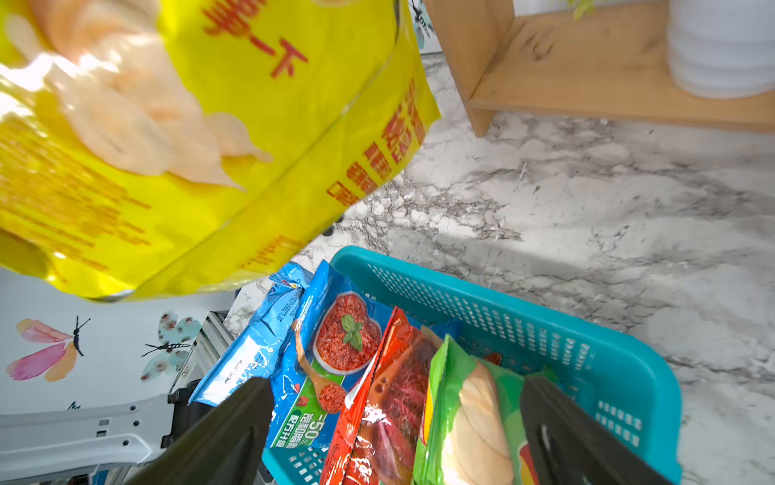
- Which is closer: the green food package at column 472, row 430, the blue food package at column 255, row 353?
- The green food package
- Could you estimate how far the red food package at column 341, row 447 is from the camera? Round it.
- 0.19 m
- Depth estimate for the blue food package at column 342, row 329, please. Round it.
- 0.24 m
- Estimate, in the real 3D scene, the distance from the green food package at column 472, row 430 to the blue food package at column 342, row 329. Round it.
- 0.13 m
